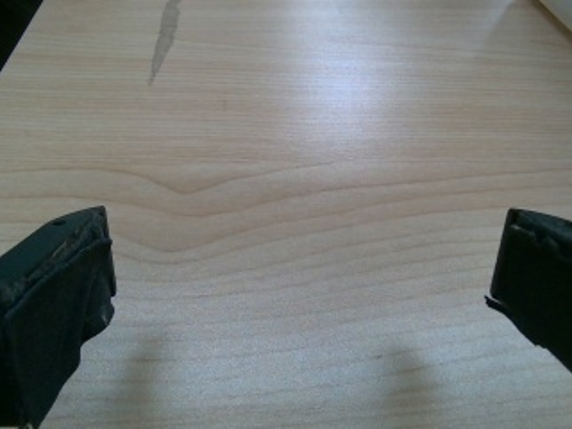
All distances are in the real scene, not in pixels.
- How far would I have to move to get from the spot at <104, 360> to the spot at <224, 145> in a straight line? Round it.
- Around 9 centimeters.
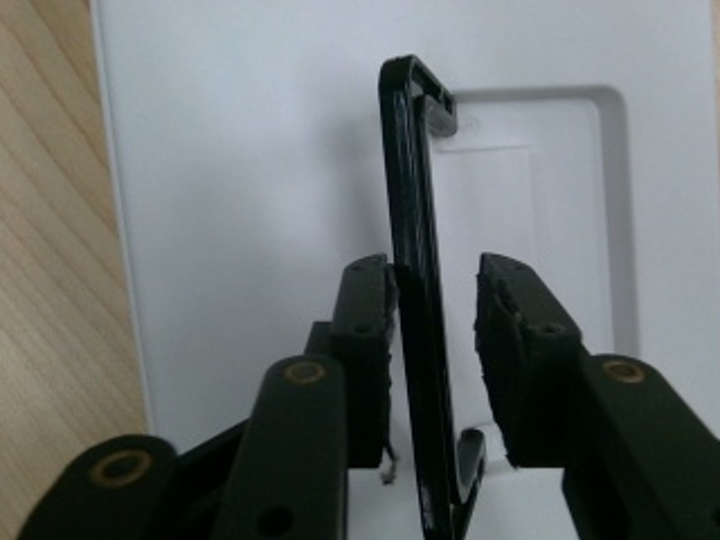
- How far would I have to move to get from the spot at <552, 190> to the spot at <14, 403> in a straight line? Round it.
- Around 18 centimeters.
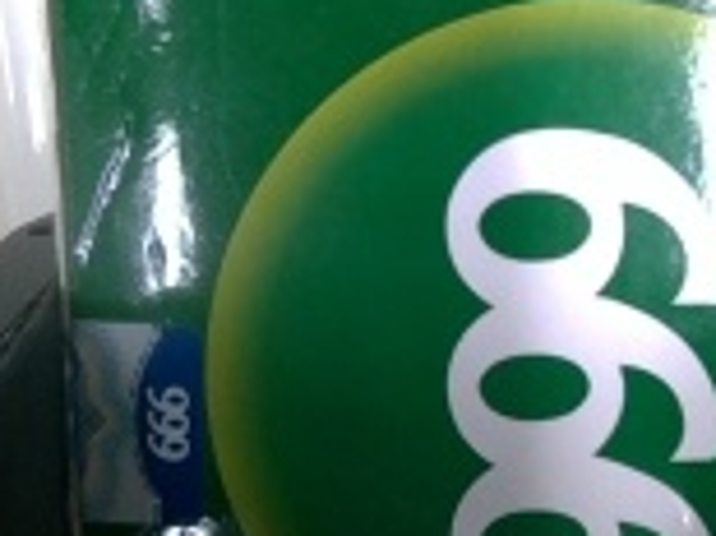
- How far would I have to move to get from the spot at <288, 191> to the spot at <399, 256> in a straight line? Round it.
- Around 1 centimeter.
